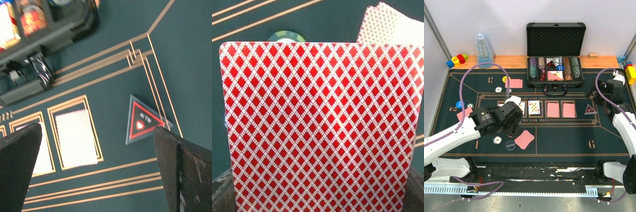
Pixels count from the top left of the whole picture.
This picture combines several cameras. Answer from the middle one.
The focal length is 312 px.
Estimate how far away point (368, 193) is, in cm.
11.3
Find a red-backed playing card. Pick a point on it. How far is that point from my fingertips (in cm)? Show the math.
Where the fingertips would meet: at (323, 166), depth ≈ 14.9 cm
Red-backed playing card: at (321, 148), depth ≈ 10.4 cm
Forward = object depth − fingertip depth = 10.4 − 14.9 = -4.5 cm
Right of the fingertips ≈ 0.0 cm
Down from the fingertips ≈ -1.1 cm
Distance = √(forward² + right² + down²) = √((-4.5)² + 0.0² + (-1.1)²) = 4.6 cm
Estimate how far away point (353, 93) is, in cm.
9.8
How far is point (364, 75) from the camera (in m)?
0.096
